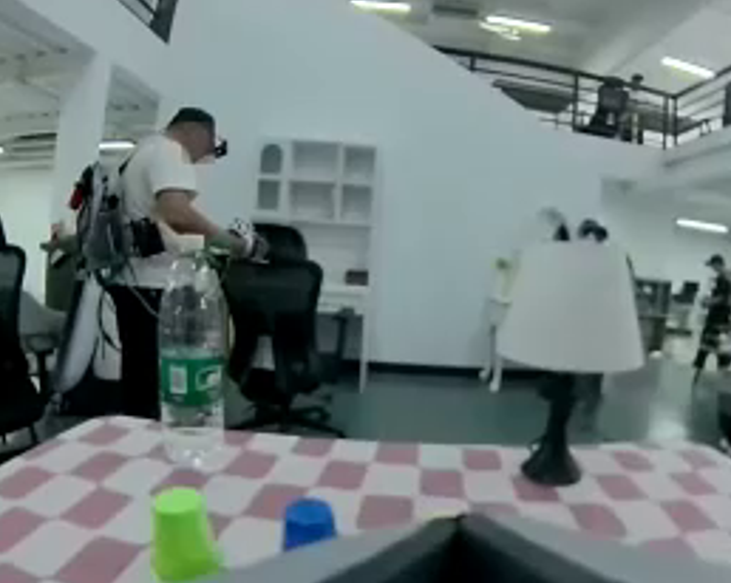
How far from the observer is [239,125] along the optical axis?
317.3 centimetres

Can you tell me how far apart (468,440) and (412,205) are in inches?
69.79

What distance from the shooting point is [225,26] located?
3126mm

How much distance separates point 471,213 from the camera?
3.159m

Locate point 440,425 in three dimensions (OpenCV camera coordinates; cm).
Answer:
(41.9, 77.6, 234.5)

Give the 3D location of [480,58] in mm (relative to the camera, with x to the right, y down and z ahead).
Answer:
(1223, -2684, 4399)

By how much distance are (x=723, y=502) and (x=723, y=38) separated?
7656 mm

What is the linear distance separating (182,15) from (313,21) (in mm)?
1123

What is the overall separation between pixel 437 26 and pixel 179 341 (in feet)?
25.136

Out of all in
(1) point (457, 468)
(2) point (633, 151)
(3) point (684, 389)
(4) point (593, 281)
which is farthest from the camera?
(2) point (633, 151)

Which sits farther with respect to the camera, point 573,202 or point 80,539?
point 573,202

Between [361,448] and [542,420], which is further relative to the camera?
[542,420]

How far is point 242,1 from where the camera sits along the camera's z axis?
3093 mm

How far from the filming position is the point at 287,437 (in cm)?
68.6

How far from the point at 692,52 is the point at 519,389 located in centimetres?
667.9

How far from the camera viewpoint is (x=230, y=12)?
3.110 metres

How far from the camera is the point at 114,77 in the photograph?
289.8cm

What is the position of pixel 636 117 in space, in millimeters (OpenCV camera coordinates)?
(3269, -2234, 4425)

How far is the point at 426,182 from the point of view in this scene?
123.48 inches

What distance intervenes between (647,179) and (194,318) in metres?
5.424

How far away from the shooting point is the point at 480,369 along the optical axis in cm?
326.8

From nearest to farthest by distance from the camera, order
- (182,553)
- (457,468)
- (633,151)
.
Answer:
(182,553) < (457,468) < (633,151)
